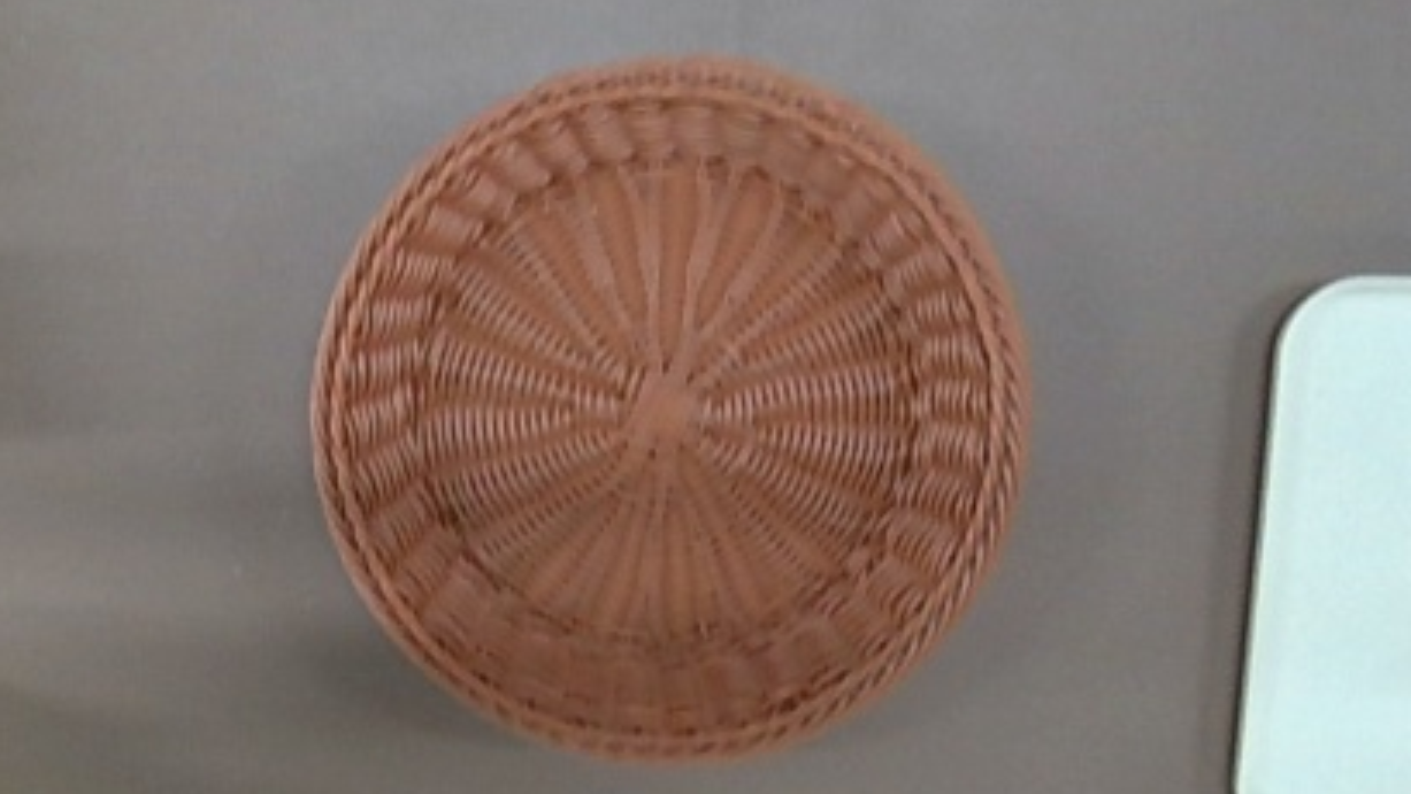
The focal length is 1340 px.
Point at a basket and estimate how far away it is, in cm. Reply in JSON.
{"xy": [667, 384], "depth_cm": 59.0}
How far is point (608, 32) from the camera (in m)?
0.579
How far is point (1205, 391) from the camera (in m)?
0.595
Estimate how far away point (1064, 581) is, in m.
0.611
